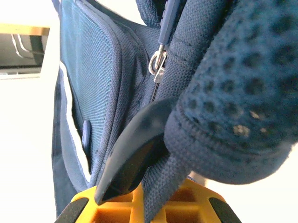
Q: Fingertips to the webbing strap seen at 156,186, what's the distance? Reply in plain English.
A: The webbing strap seen at 156,186 is 38 mm away.
